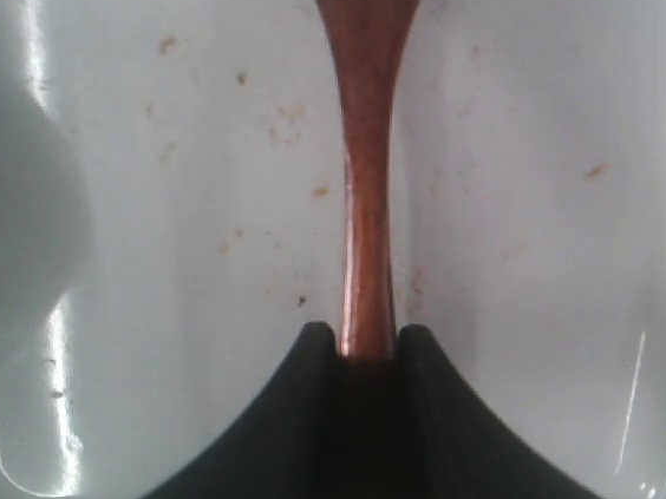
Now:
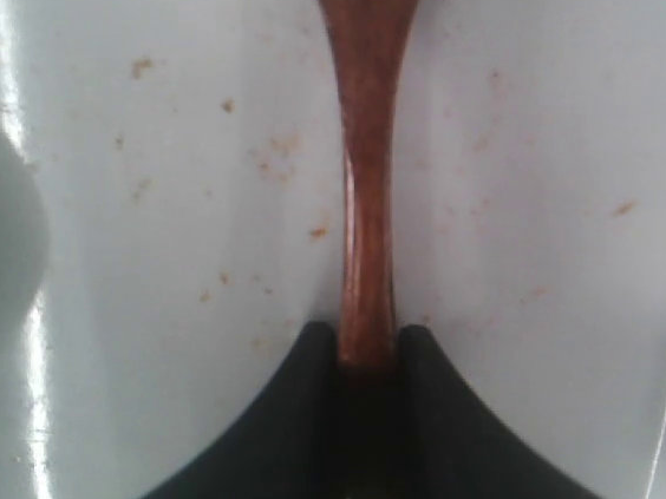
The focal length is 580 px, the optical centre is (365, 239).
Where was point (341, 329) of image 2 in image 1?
moved
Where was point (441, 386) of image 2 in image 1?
on the gripper
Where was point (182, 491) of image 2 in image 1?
on the gripper
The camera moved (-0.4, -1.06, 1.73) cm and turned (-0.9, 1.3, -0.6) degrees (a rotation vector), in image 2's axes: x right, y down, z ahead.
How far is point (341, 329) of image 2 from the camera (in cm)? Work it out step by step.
In image 1: it moved, so can't triangulate
Depth by eye ≈ 10.3 cm
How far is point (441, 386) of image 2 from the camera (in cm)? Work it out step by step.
In image 1: it moves with the camera, so can't triangulate
Depth by eye ≈ 9.2 cm
